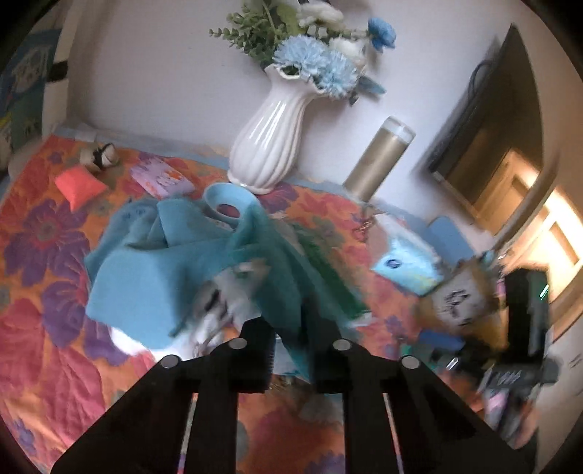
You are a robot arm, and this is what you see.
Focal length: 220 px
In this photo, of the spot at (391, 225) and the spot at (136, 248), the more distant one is the spot at (391, 225).
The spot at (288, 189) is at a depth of 35.2 centimetres.
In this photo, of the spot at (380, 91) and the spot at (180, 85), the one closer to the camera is the spot at (180, 85).
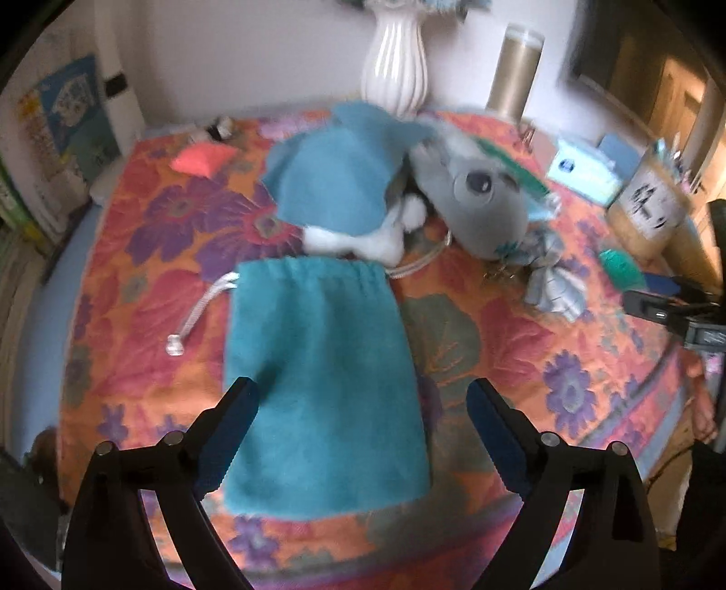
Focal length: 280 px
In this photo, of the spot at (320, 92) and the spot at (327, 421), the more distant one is the spot at (320, 92).
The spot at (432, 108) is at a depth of 33.9 centimetres.
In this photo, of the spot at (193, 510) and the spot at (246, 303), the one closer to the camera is the spot at (193, 510).
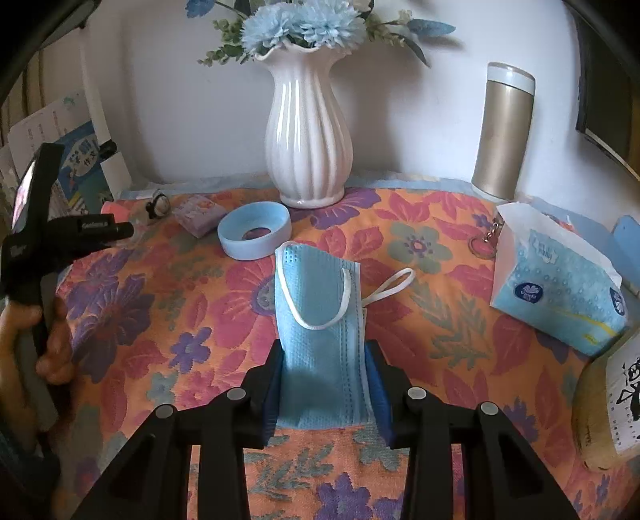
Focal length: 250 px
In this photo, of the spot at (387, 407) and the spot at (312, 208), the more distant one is the spot at (312, 208).
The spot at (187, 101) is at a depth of 26.0 centimetres.
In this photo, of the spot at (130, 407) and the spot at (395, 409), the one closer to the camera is the spot at (395, 409).
